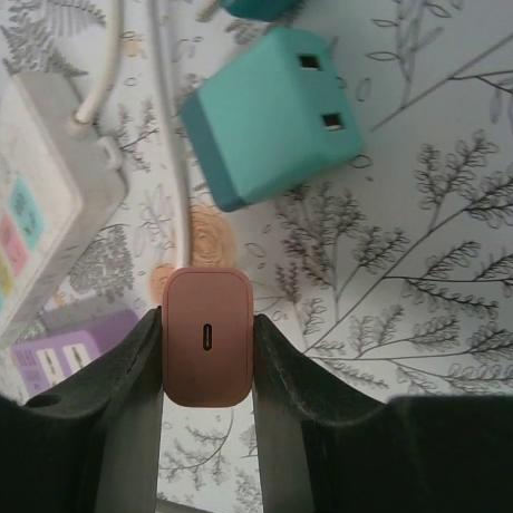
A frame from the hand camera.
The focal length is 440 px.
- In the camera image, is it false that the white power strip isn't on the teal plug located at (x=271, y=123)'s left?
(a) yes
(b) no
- a
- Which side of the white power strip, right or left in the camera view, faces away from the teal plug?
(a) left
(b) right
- a
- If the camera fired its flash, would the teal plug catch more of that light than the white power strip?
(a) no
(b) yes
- b
